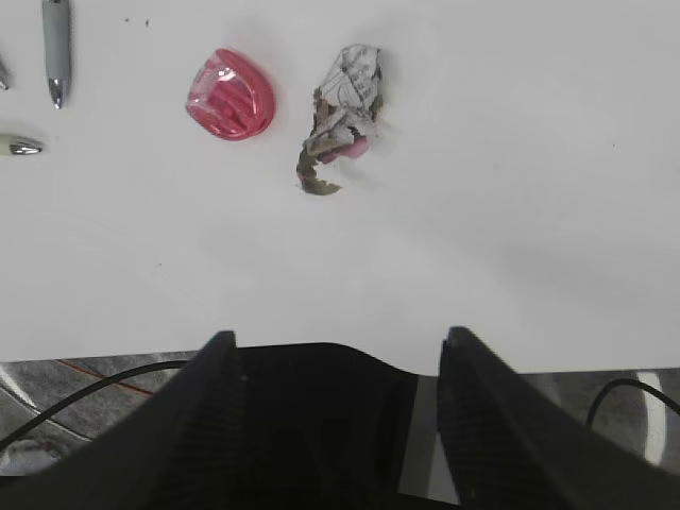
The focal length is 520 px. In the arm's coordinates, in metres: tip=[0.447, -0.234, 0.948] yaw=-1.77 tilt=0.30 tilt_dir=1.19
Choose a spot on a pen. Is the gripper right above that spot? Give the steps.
Pen: pixel (53, 66)
Going straight down, the gripper lands at: (419, 177)
Gap right in the picture ≈ -0.196 m
Gap up in the picture ≈ 0.049 m
Picture right, in the arm's axes = (cos(yaw), sin(yaw)) = (cos(-1.77), sin(-1.77)) = (-0.198, -0.980)
Picture up, in the arm's axes = (-sin(yaw), cos(yaw)) = (0.980, -0.198)
Move = gap right · picture right + gap up · picture up = -0.196 · (-0.198, -0.980) + 0.049 · (0.980, -0.198) = (0.087, 0.182) m
Goal = tip + move = (0.447, -0.234) + (0.087, 0.182) = (0.534, -0.052) m
Length of the move = √(0.087² + 0.182²) = 0.202 m
Lined up (within 0.02 m)? 0.202 ≥ 0.02, so no
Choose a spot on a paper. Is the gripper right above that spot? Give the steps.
Paper: pixel (347, 100)
Going straight down, the gripper lands at: (419, 177)
Gap right in the picture ≈ -0.035 m
Gap up in the picture ≈ 0.037 m
Picture right, in the arm's axes = (cos(yaw), sin(yaw)) = (cos(-1.77), sin(-1.77)) = (-0.198, -0.980)
Picture up, in the arm's axes = (-sin(yaw), cos(yaw)) = (0.980, -0.198)
Move = gap right · picture right + gap up · picture up = -0.035 · (-0.198, -0.980) + 0.037 · (0.980, -0.198) = (0.043, 0.027) m
Goal = tip + move = (0.447, -0.234) + (0.043, 0.027) = (0.490, -0.207) m
Length of the move = √(0.043² + 0.027²) = 0.051 m
Lined up (within 0.02 m)? 0.051 ≥ 0.02, so no
